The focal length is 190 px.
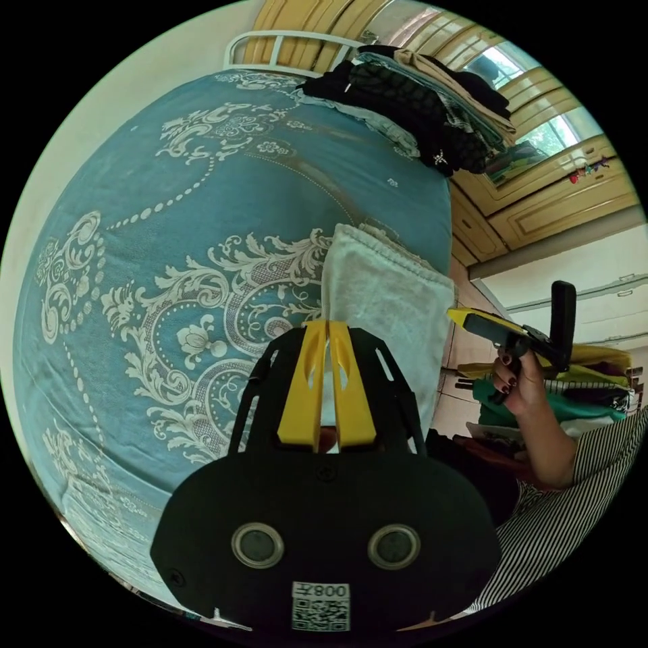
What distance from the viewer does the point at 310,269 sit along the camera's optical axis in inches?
10.80

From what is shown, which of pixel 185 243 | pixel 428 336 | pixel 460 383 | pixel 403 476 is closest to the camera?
pixel 403 476

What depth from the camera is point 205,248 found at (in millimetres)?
229

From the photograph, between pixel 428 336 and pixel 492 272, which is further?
pixel 492 272

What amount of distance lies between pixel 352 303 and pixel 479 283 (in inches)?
73.01

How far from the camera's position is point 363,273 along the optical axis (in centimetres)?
28.7

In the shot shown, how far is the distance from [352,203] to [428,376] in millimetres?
356

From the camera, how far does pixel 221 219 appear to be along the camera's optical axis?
0.24 m

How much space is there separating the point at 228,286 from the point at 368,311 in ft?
0.68

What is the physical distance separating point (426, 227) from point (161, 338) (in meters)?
0.55

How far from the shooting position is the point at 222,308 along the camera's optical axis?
0.764 ft

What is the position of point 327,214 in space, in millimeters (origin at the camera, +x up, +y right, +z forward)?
(200, 1, 291)

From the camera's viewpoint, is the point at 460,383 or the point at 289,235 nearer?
the point at 289,235

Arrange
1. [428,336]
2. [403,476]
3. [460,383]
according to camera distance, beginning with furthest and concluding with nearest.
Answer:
[460,383] > [428,336] > [403,476]

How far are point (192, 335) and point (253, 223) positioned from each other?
186 mm

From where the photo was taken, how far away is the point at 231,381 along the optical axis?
230mm

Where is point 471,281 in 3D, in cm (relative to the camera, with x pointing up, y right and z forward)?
(47.1, 137.0, 146.1)

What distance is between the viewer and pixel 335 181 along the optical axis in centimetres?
30.3

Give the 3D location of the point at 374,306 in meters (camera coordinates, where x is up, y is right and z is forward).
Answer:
(0.039, 0.075, 0.292)

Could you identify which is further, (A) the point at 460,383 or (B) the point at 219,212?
(A) the point at 460,383

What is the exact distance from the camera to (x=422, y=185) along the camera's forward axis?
39.0 cm

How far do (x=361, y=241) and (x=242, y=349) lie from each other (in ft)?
0.79

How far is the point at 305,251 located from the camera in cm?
27.4
